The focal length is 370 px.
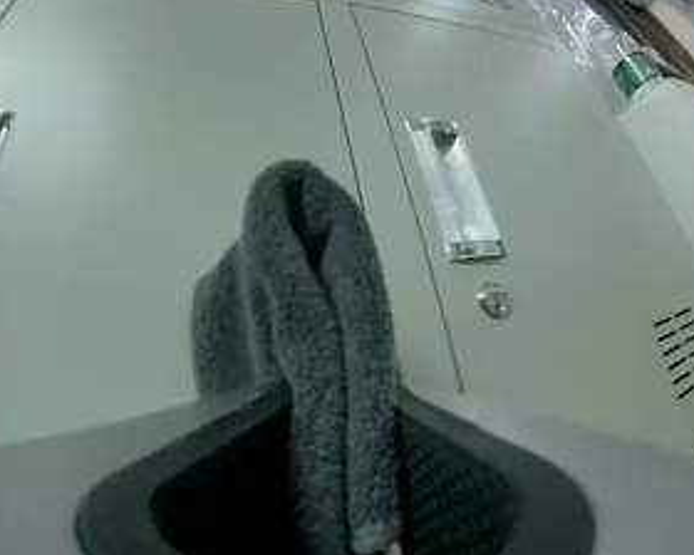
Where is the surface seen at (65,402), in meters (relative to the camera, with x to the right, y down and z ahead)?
(-0.115, 0.057, 0.135)

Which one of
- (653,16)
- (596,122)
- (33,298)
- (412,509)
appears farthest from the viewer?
(653,16)

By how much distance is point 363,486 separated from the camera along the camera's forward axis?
0.295ft

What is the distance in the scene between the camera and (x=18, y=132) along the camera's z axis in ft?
0.531

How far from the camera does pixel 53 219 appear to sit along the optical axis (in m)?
0.156

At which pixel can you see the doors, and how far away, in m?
[164,224], 0.173 m

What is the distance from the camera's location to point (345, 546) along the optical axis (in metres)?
0.085

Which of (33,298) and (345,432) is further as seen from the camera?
(33,298)

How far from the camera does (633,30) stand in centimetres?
300.2

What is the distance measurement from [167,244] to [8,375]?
0.308 feet

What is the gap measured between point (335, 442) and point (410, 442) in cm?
1.8

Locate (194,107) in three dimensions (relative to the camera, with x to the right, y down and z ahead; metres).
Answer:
(-0.093, -0.100, 0.200)

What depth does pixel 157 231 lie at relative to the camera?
171mm

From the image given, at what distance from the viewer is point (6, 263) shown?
0.467 feet

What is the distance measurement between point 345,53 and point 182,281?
0.211 meters

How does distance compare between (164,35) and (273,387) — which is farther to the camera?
(164,35)

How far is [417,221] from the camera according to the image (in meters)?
0.215

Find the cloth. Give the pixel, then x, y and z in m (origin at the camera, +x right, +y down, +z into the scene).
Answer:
[316, 397], at (-0.008, 0.032, 0.098)

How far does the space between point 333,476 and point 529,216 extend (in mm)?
218
